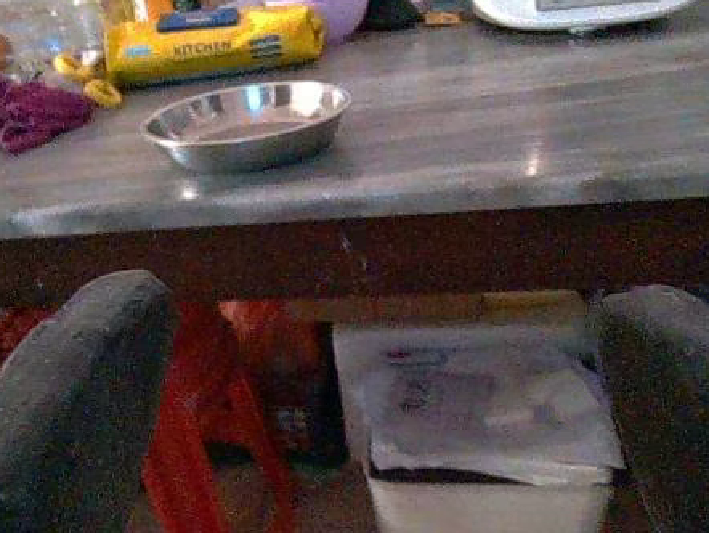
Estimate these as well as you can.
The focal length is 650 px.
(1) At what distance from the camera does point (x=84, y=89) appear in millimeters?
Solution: 628 millimeters
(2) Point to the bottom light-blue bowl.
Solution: not in view
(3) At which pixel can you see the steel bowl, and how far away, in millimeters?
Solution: (x=246, y=122), 515 millimeters
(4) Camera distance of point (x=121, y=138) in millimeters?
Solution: 550 millimeters
